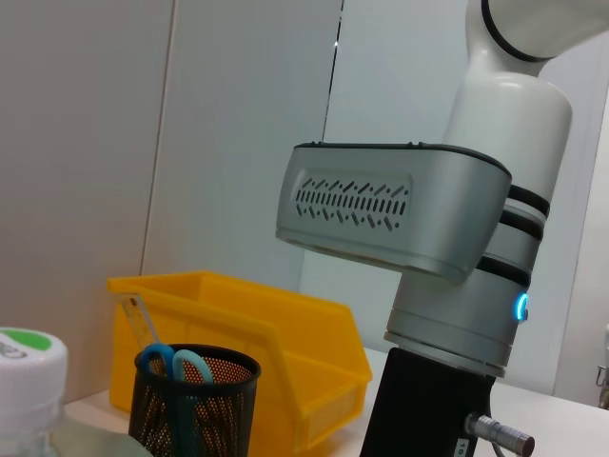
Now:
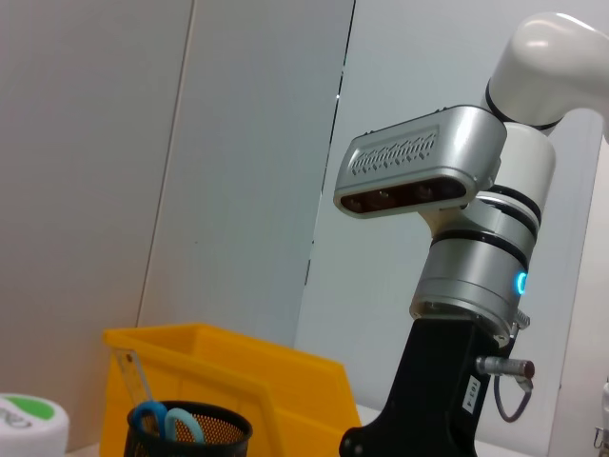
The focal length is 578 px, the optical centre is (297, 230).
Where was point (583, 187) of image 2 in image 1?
[592, 121]
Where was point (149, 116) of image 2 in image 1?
[142, 57]
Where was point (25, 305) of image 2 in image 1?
[26, 254]
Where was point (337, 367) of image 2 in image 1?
[343, 308]
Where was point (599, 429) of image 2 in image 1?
[601, 368]
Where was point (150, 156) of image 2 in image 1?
[145, 99]
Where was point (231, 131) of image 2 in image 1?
[228, 73]
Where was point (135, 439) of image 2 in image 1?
[143, 381]
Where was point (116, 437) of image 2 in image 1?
[126, 382]
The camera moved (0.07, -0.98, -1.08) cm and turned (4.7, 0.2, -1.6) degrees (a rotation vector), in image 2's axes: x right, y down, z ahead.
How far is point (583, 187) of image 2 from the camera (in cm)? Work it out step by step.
Match in image 1: (592, 121)
Lens distortion: small
With the camera's turn undone = (592, 121) rotated by (-4.7, -0.2, 1.6) degrees = (588, 178)
Disparity in y = 178 − 187 = -9 px, too small to triangulate
Depth by eye ≈ 81.5 cm
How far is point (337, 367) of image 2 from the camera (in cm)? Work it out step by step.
Match in image 1: (343, 308)
Lens distortion: small
With the camera's turn undone = (343, 308) rotated by (-4.7, -0.2, 1.6) degrees = (339, 358)
Disparity in y = 358 − 367 = -9 px, too small to triangulate
Depth by eye ≈ 57.1 cm
